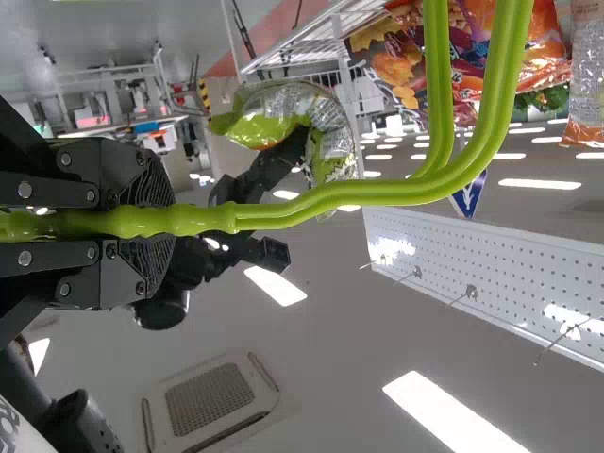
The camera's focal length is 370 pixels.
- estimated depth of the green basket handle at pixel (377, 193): 14.4 centimeters
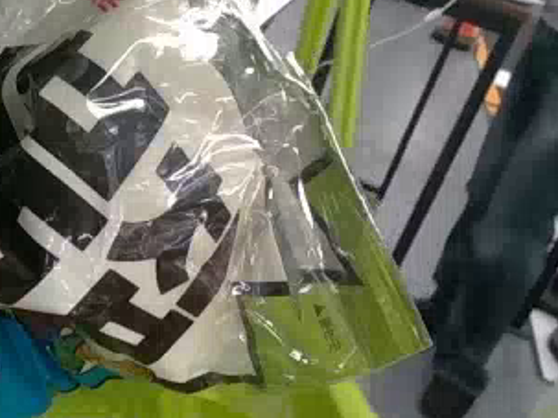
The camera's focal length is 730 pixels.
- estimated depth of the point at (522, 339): 238.8 centimeters
